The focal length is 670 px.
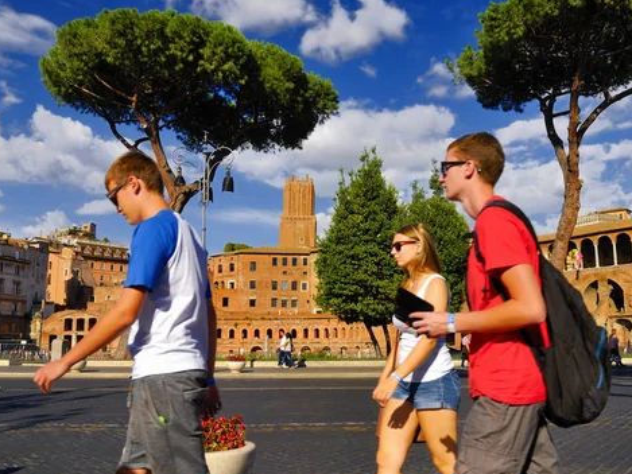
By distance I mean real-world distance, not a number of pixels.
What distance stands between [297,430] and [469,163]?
23.0 ft

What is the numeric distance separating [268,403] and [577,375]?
1127 centimetres

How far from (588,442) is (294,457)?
3.47 metres

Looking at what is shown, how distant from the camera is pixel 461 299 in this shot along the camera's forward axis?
42.6m

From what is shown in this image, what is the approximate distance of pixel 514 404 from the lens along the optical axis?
2416mm

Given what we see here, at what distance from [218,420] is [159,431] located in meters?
1.79

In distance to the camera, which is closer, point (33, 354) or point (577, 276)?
point (33, 354)

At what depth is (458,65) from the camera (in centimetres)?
2697

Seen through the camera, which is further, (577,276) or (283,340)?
(577,276)

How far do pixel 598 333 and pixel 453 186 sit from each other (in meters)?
0.80

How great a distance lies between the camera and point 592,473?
5.93 metres

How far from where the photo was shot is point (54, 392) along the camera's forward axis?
15.8m

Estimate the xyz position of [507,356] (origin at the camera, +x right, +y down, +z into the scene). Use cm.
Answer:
(70, 44, 246)

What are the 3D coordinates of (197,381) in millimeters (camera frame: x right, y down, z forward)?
(-505, 617, 2866)

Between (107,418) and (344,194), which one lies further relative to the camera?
(344,194)

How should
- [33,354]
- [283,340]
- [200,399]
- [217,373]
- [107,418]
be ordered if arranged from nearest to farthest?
1. [200,399]
2. [107,418]
3. [217,373]
4. [283,340]
5. [33,354]

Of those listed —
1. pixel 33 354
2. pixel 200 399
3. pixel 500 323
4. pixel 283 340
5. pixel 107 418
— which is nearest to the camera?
pixel 500 323

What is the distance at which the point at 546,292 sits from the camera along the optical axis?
244 cm

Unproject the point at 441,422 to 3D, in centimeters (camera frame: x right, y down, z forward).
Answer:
(70, 104, 376)

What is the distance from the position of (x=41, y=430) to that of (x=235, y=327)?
65731 millimetres

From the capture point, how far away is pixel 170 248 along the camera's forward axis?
9.40ft

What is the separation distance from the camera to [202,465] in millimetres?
2808

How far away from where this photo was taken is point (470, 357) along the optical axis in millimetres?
2622
